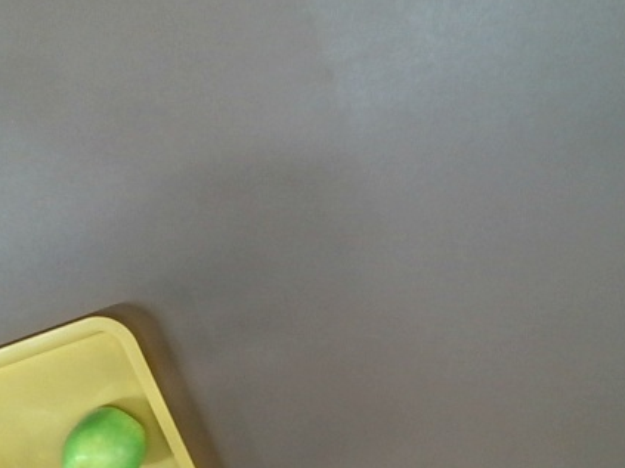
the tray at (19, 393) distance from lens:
56.3 cm
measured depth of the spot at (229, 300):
54.5 cm
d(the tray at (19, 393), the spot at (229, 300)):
24.8 cm
